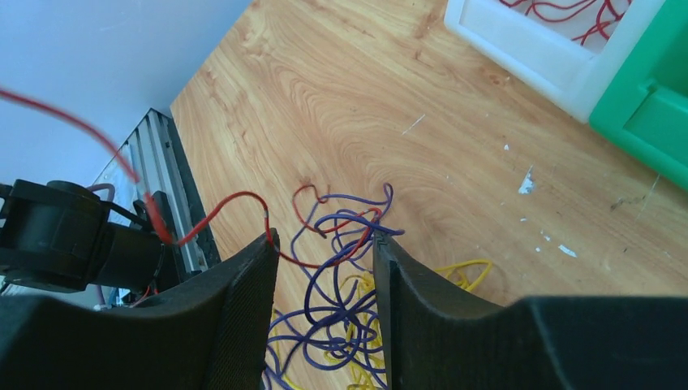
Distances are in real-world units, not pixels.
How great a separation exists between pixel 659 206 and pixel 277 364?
0.248 meters

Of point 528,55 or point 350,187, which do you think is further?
point 350,187

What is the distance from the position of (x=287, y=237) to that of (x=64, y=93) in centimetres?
46.5

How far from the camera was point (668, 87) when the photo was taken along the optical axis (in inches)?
5.72

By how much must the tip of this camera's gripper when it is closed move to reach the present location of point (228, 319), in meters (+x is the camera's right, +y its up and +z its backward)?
(-0.020, -0.010, 0.068)

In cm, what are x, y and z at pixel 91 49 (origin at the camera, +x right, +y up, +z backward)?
(-35.9, 20.5, -49.6)

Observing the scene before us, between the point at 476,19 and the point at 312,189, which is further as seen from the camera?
the point at 312,189

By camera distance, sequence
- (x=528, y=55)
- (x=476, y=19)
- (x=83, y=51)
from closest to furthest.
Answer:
(x=528, y=55) → (x=476, y=19) → (x=83, y=51)

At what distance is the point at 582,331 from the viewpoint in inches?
1.25

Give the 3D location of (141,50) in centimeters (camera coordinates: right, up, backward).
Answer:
(-30.2, 21.5, -52.4)

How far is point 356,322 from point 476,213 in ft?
0.340

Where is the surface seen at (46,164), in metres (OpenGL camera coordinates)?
(-0.480, 0.046, -0.563)

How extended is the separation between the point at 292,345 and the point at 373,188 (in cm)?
13.0

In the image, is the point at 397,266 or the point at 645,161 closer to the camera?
the point at 397,266

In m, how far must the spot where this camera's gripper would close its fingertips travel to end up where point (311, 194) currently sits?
0.151

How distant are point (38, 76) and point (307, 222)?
19.08 inches

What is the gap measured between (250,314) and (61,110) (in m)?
0.605

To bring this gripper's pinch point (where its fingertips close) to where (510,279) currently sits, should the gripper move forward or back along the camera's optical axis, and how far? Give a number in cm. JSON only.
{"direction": "forward", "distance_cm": 3.9}

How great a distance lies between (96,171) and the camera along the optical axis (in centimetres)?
60.7

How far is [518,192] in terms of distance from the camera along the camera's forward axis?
0.202 m

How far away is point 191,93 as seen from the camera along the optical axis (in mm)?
518

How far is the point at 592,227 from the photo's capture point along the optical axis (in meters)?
0.175

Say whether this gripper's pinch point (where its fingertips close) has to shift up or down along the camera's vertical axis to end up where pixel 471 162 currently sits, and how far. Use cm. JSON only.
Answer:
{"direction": "up", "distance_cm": 3.9}

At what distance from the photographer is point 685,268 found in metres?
0.151

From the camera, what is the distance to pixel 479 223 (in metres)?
0.209

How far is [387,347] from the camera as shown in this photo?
0.106m

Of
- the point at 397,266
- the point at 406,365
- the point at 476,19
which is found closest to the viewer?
the point at 406,365
